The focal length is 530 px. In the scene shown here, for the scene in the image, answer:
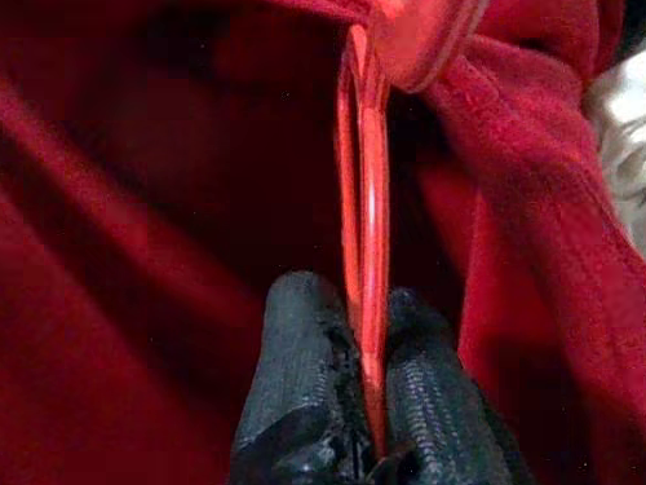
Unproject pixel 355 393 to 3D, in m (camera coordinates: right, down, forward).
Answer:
(0.004, 0.019, 0.063)

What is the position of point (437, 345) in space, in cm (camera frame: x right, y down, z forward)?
(1.5, 1.4, 7.0)

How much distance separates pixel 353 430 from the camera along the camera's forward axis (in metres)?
0.060

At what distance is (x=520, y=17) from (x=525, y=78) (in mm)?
17

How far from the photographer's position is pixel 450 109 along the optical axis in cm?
9.2

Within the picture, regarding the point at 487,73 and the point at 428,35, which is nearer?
the point at 428,35

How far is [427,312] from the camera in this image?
0.077 metres

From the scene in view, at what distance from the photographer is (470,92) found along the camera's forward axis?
92 millimetres

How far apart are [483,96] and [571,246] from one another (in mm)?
31

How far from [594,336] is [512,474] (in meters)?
0.043

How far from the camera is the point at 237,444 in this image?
0.195 feet

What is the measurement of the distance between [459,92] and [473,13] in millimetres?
43

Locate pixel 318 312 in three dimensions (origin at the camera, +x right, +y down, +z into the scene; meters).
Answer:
(-0.001, 0.010, 0.072)

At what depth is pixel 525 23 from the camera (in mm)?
118

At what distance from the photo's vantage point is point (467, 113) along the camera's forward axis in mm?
92

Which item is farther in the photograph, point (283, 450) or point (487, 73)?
point (487, 73)

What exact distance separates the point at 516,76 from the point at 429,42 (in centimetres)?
6.4

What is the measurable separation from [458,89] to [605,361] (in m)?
0.054

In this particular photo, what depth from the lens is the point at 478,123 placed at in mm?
92

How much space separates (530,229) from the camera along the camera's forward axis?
96mm

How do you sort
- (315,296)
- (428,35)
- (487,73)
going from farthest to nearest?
(487,73) > (315,296) > (428,35)

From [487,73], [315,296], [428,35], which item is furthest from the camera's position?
[487,73]
